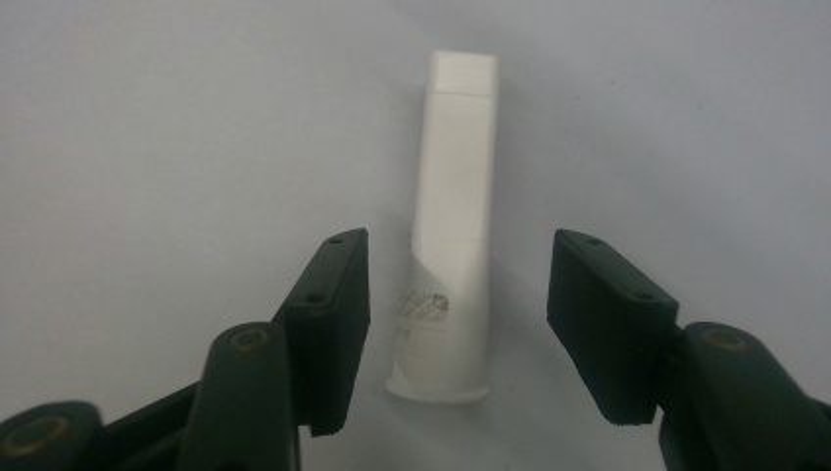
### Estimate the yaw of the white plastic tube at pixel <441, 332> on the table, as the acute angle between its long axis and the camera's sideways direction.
87 degrees

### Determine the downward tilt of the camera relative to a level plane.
86 degrees

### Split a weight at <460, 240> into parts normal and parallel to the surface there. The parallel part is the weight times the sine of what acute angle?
4 degrees

